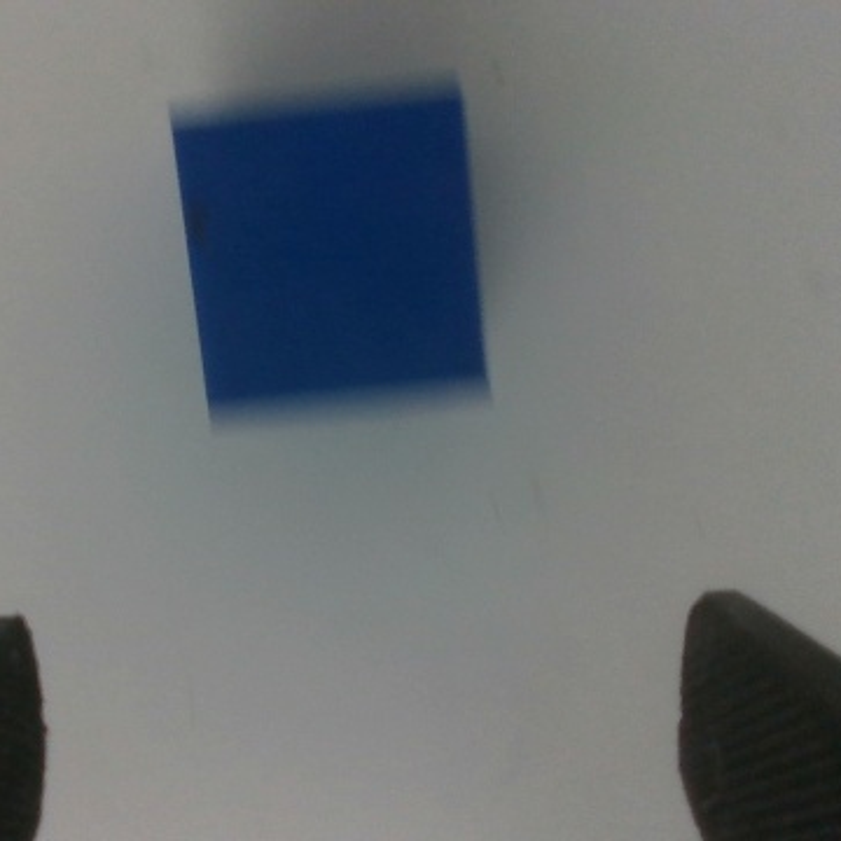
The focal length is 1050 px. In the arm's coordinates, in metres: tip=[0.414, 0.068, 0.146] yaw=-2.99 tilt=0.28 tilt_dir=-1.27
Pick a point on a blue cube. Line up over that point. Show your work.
Blue cube: at (321, 185)
Where the gripper would land: (384, 489)
Offset right in the picture ≈ -0.009 m
Offset up in the picture ≈ 0.063 m
Picture right, in the arm's axes = (cos(yaw), sin(yaw)) = (cos(-2.99), sin(-2.99)) = (-0.989, -0.151)
Picture up, in the arm's axes = (-sin(yaw), cos(yaw)) = (0.151, -0.989)
Move = offset right × picture right + offset up × picture up = -0.009 × (-0.989, -0.151) + 0.063 × (0.151, -0.989) = (0.018, -0.061) m
Target = tip + move = (0.414, 0.068) + (0.018, -0.061) = (0.432, 0.007) m
Length of the move = √(0.018² + (-0.061)²) = 0.064 m
Lined up before moving (within 0.02 m)? 0.064 ≥ 0.02, so no
